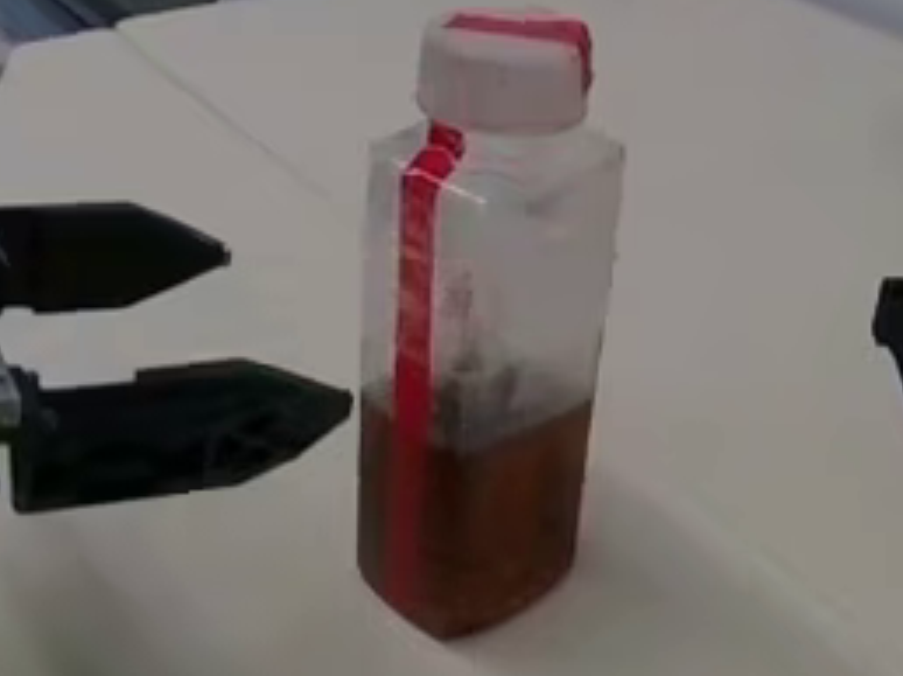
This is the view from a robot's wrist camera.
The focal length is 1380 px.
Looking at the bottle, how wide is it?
Approximately 5.6 centimeters.
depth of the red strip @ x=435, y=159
Approximately 30.4 centimeters.
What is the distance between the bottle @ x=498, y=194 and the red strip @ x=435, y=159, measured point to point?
Approximately 1.6 centimeters.
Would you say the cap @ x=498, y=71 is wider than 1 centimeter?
Yes.
